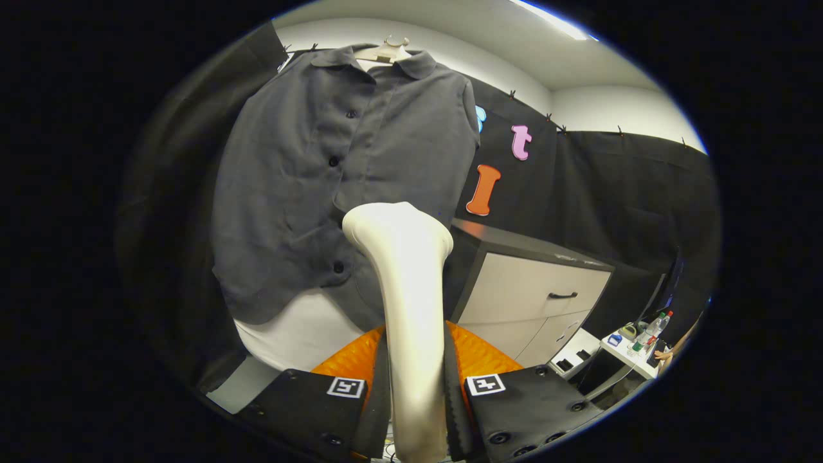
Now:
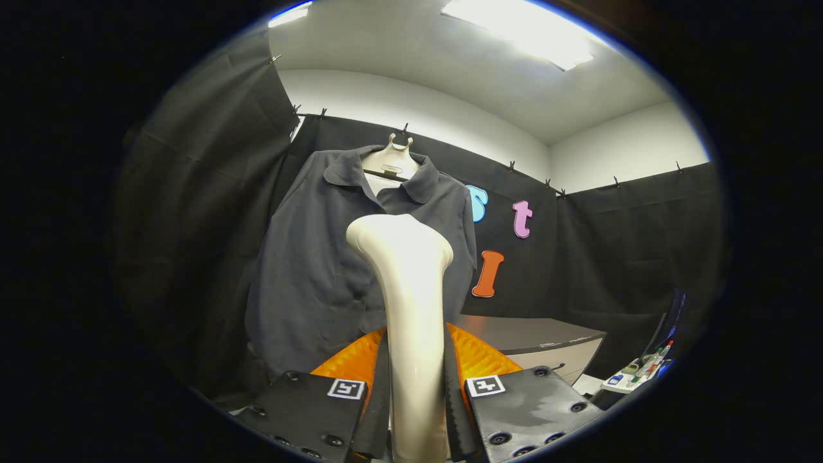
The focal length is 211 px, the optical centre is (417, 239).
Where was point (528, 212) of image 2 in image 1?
[527, 137]
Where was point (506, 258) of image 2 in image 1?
[503, 176]
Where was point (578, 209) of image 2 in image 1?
[578, 147]
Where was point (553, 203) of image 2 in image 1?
[553, 135]
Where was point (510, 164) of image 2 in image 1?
[511, 93]
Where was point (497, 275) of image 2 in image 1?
[492, 193]
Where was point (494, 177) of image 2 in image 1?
[492, 99]
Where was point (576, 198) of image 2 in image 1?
[577, 136]
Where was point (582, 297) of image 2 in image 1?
[579, 233]
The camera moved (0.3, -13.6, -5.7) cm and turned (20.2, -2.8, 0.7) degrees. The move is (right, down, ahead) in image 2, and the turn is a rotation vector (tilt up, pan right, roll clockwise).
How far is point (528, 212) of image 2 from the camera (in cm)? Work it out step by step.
Same point in image 1: (527, 137)
Lens distortion: too large to triangulate
Depth by eye ≈ 127.5 cm
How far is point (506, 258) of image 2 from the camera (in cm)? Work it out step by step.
Same point in image 1: (503, 176)
Lens distortion: too large to triangulate
Depth by eye ≈ 119.3 cm
